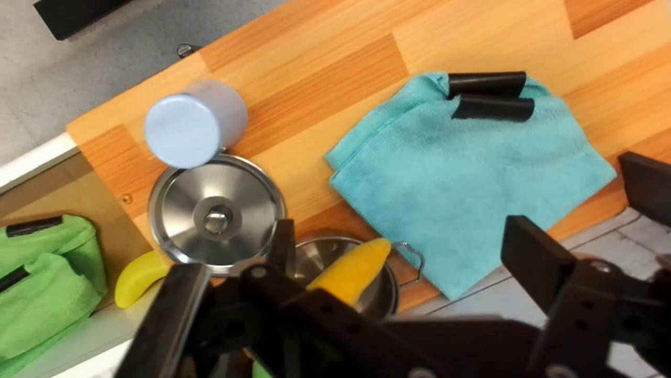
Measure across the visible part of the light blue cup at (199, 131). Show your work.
Physical size ~ 3.5 cm
Endpoints: (180, 93), (212, 157)
Size in the image = sqrt((212 - 180)**2 + (157 - 93)**2) = 72 px
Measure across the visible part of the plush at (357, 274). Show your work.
Physical size ~ 2.7 cm
Endpoints: (340, 257), (368, 286)
Size in the image = sqrt((368 - 340)**2 + (286 - 257)**2) = 40 px
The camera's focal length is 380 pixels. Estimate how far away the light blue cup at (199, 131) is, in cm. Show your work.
Distance from the camera = focal length * physical size / size in the image = 380 * 3.5 / 72 = 18.5 cm
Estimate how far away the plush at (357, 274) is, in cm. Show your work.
Distance from the camera = focal length * physical size / size in the image = 380 * 2.7 / 40 = 25.6 cm
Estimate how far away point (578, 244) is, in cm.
28.9
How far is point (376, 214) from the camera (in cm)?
28.2
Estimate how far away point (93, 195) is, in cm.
36.6
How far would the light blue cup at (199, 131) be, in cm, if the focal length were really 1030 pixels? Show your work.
Distance from the camera = focal length * physical size / size in the image = 1030 * 3.5 / 72 = 50.1 cm
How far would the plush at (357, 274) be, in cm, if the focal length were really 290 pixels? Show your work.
Distance from the camera = focal length * physical size / size in the image = 290 * 2.7 / 40 = 19.6 cm
